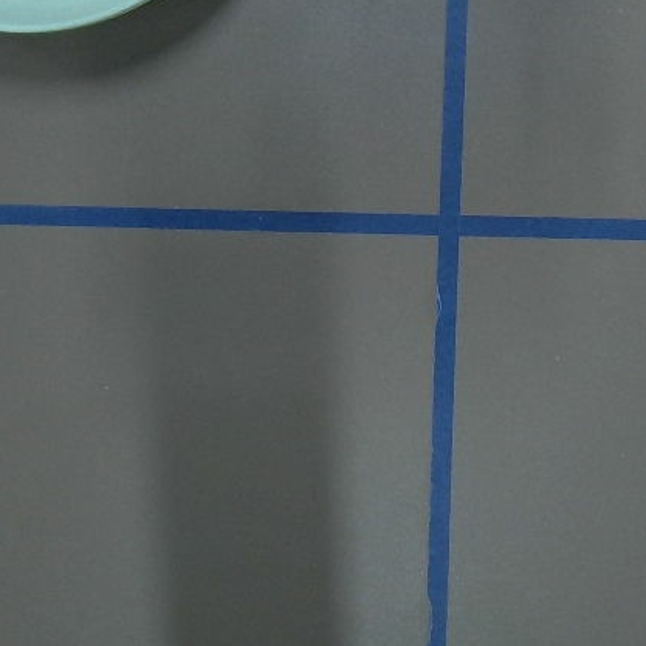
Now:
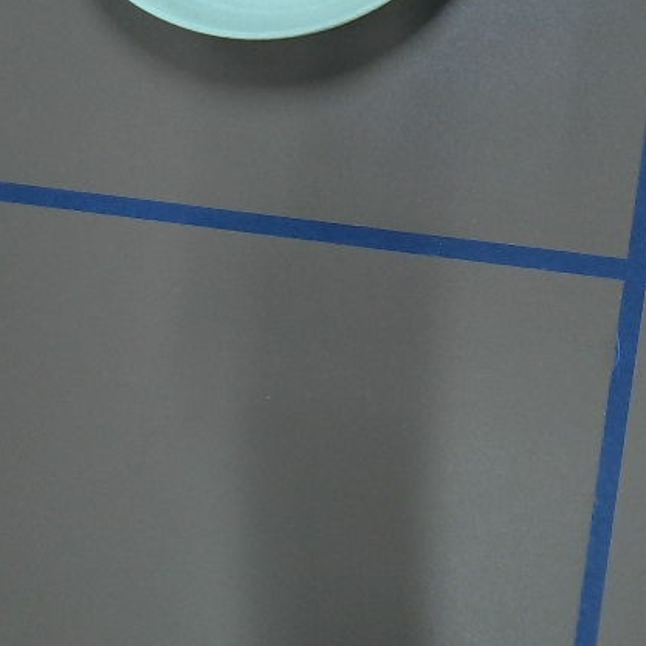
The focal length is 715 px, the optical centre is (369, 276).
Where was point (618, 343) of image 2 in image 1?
[439, 296]
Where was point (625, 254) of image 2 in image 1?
[437, 211]
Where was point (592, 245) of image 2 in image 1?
[405, 205]
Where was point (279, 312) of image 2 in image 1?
[111, 301]
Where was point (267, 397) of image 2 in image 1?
[108, 386]
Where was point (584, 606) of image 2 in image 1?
[433, 551]
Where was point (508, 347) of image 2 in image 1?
[336, 312]
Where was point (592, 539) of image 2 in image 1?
[434, 487]
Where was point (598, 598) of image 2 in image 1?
[445, 542]
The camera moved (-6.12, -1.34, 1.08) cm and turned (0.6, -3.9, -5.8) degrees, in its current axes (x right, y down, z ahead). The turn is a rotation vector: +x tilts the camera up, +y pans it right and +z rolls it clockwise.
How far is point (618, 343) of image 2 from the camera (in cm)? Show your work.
Same point in image 1: (439, 296)
Lens distortion: small
Without the rotation = (439, 296) rotated by (-0.6, 3.9, 5.8) degrees = (486, 313)
Disparity in x = 486 - 618 = -132 px
Pixels from centre = 486 - 369 = 117 px
Depth = (focal length * move right - pixels from centre * move ahead) / disparity = (715 * (-6.12) - 117 * 1.08) / (-132) = (-4375.8 - 126.36) / (-132) = -4502.16 / (-132) = 34.1 cm
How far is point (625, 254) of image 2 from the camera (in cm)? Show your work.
Same point in image 1: (437, 211)
Lens distortion: small
Without the rotation = (437, 211) rotated by (-0.6, 3.9, 5.8) degrees = (492, 228)
Disparity in x = 492 - 625 = -133 px
Pixels from centre = 492 - 369 = 123 px
Depth = (focal length * move right - pixels from centre * move ahead) / disparity = (715 * (-6.12) - 123 * 1.08) / (-133) = (-4375.8 - 132.84) / (-133) = -4508.64 / (-133) = 33.9 cm
